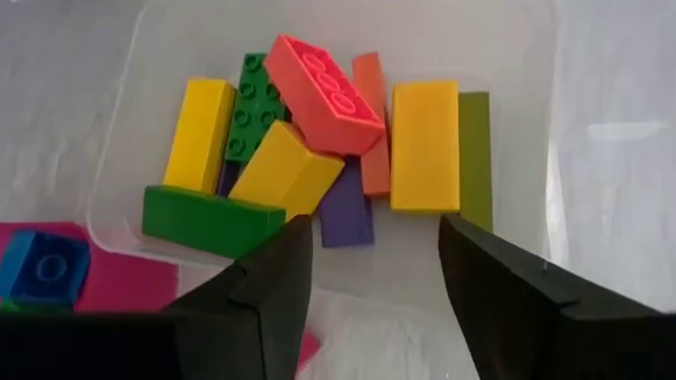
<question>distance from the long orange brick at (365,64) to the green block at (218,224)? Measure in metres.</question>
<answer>~0.105m.</answer>
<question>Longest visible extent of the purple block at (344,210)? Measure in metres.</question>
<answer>~0.037m.</answer>
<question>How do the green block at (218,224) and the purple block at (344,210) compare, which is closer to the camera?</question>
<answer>The green block.</answer>
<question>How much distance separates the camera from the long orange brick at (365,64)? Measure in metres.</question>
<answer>~0.192m.</answer>
